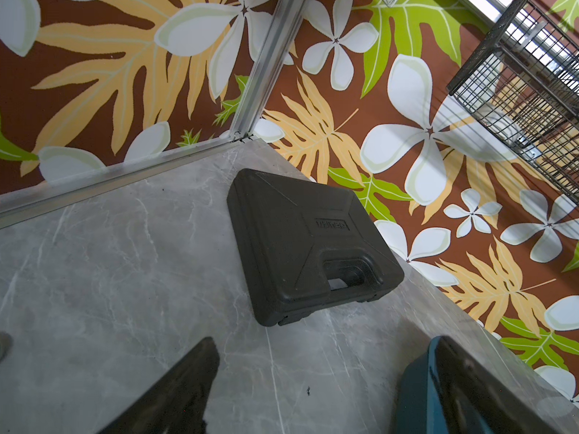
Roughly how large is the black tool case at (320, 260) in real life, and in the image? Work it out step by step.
Physical size: about 17.9 cm
Edges: (301, 180), (332, 306)
Apparent size = sqrt((332 - 301)^2 + (306 - 180)^2) = 130 px
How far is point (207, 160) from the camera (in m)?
0.393
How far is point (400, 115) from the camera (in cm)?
46.0
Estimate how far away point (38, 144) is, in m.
0.249
